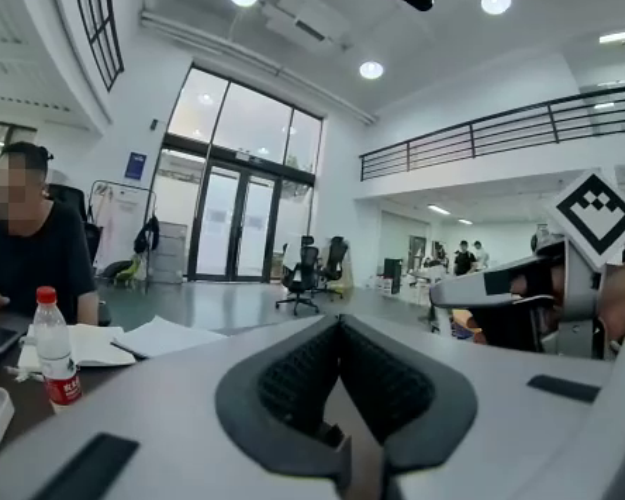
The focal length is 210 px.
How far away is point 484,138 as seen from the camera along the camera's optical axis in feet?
9.560

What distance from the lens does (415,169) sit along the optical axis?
165.81 inches

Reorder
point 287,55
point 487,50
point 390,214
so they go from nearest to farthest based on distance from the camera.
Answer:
point 487,50 < point 287,55 < point 390,214

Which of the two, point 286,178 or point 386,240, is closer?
point 286,178

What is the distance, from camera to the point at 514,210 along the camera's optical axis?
3834 millimetres

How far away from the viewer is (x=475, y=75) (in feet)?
9.341

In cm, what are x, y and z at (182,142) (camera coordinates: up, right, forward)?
(199.6, -262.7, 357.2)

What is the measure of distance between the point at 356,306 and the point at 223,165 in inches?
153.66

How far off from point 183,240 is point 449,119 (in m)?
6.074

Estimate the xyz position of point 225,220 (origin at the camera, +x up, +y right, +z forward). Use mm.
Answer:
(589, -1839, 4373)

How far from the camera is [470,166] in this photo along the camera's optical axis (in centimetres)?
319.3

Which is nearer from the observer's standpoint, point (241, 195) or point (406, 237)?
point (241, 195)

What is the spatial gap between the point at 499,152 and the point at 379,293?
3.996 meters

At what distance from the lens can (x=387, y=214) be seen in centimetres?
594.8

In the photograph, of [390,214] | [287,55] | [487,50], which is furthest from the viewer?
[390,214]

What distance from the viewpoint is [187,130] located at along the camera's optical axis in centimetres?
358.6

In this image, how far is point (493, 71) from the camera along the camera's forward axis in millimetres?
2495

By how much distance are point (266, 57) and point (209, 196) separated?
10.838ft

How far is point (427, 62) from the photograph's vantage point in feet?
10.558

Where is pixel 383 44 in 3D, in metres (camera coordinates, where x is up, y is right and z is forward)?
(4.406, 1.433, 3.121)

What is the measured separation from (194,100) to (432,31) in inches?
201.93

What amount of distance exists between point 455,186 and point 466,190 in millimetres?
346

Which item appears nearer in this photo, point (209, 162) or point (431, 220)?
point (209, 162)
